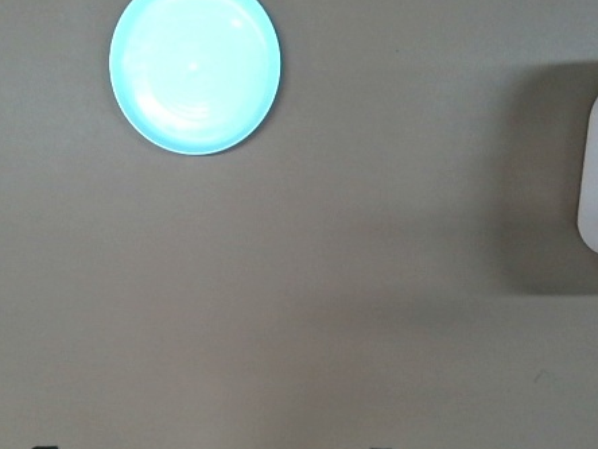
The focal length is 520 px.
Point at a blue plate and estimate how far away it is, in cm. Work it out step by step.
Position in the image: (195, 55)
Opposite edges: (109, 63), (279, 63)
Span in the image = 279 - 109 = 170 px
Actual span ~ 18.4 cm
Distance = focal length * actual span / span in the image = 520 * 18.4 / 170 = 56.3 cm
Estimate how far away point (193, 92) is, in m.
0.578
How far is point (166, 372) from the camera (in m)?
0.658
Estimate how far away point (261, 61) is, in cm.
56.4
